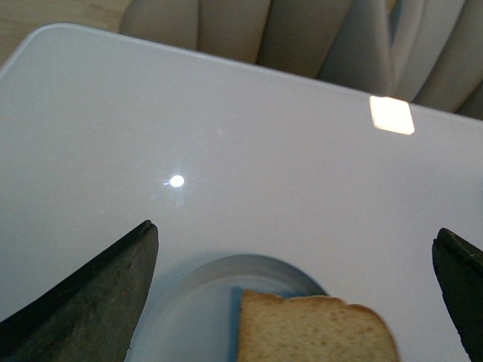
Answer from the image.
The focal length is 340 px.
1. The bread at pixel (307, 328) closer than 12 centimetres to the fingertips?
nope
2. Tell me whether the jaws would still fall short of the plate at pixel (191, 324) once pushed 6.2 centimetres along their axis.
yep
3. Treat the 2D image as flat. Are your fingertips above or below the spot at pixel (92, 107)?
below
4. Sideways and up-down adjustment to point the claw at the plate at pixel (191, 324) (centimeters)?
left: 7.2 centimetres, down: 20.3 centimetres
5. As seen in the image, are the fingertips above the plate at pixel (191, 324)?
yep
